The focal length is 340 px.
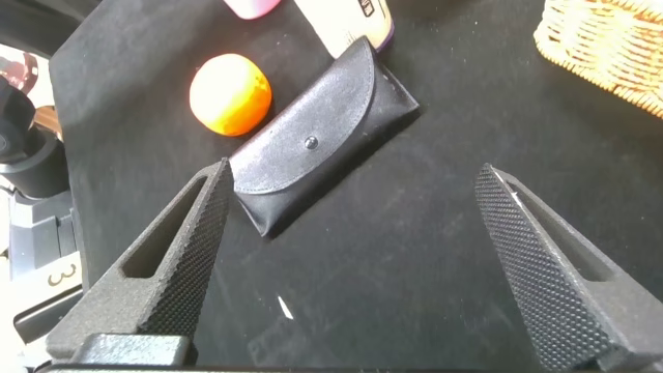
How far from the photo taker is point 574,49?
0.205 metres

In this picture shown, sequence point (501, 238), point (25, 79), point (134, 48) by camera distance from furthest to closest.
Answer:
point (25, 79)
point (134, 48)
point (501, 238)

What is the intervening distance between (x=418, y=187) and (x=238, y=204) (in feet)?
0.527

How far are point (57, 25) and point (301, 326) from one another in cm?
95.8

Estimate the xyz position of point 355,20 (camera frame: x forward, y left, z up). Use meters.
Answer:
(0.258, -0.021, 0.131)

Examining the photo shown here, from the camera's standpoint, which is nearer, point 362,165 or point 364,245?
point 364,245

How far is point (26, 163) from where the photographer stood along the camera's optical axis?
0.471 m

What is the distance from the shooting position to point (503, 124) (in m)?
0.227

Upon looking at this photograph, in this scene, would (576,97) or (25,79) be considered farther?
(25,79)

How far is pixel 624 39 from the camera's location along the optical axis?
6.85 inches

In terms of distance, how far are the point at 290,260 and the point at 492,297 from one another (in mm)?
143

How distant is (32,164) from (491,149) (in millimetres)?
583

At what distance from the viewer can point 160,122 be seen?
1.331ft

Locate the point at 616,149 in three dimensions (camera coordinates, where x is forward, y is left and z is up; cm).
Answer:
(19.3, -16.7, 2.3)

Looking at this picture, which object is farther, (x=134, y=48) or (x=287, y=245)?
(x=134, y=48)

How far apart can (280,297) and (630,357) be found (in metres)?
0.219

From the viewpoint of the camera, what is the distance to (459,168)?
0.230m

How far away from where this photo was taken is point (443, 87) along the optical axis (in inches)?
10.07

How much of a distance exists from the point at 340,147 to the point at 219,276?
152 mm

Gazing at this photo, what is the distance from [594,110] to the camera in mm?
205

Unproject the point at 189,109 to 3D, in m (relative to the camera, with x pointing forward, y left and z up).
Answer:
(0.390, 0.162, 0.094)

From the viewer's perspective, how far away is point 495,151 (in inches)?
8.78

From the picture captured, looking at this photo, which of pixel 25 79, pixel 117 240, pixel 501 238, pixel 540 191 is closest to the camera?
pixel 501 238
